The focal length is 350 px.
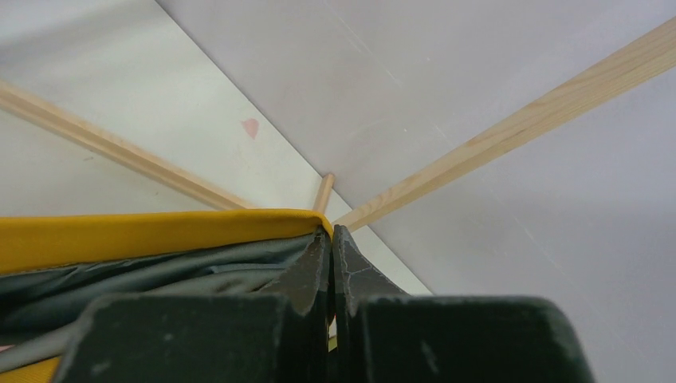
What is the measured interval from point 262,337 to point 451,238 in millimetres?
544

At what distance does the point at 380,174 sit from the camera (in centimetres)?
53.9

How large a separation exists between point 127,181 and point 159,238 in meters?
0.375

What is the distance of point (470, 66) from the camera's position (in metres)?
0.375

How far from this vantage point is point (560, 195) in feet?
1.327

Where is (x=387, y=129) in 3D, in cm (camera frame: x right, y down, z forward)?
(7.2, -8.8, 48.3)

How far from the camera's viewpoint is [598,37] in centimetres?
30.3

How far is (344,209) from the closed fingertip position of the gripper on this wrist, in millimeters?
463

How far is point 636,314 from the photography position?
440mm

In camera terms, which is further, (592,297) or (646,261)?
(592,297)

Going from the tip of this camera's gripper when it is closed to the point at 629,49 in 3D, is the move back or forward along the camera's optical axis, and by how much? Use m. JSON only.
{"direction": "forward", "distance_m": 0.052}

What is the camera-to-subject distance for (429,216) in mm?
537

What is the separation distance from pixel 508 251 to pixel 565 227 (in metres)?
0.089

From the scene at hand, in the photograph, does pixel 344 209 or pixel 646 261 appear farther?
pixel 344 209

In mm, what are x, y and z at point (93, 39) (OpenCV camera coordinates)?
(-353, -223, 497)

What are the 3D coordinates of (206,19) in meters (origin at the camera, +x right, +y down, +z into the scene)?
(-0.206, -0.275, 0.545)

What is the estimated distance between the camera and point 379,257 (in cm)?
61.3

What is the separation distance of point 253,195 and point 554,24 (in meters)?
0.426

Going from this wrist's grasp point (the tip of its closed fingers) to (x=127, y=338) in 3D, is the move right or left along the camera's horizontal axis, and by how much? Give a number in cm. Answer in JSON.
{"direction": "left", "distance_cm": 1.8}

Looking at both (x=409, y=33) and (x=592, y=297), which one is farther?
(x=592, y=297)

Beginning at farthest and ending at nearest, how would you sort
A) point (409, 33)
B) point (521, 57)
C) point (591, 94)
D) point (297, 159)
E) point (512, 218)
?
point (297, 159), point (512, 218), point (409, 33), point (521, 57), point (591, 94)

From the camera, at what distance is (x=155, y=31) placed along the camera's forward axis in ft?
1.814

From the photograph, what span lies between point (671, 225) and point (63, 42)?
777 millimetres

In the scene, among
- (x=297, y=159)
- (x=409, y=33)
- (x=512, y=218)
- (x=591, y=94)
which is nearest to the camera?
(x=591, y=94)

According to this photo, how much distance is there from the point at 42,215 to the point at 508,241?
594 millimetres

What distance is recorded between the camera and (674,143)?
31.8 cm

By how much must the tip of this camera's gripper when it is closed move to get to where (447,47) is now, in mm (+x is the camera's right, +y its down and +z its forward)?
(124, -176, 227)
